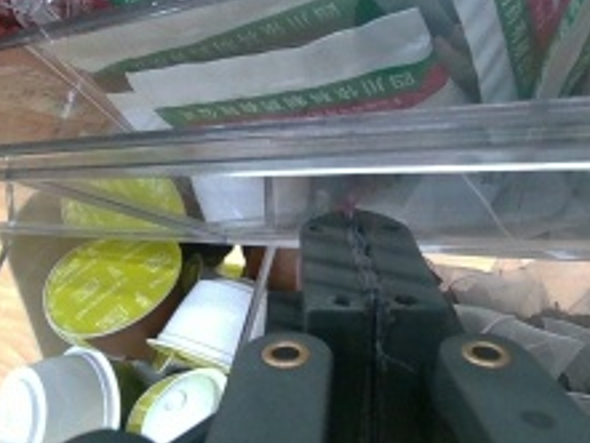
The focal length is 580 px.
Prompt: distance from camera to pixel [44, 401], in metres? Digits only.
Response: 0.215

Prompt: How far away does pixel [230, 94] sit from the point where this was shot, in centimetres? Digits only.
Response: 10.0

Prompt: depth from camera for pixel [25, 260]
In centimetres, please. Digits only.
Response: 24.2

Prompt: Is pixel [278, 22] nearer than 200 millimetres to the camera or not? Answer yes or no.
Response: yes

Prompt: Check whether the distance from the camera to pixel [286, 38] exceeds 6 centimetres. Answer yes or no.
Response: yes

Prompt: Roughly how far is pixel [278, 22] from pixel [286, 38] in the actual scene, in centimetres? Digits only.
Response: 0.3

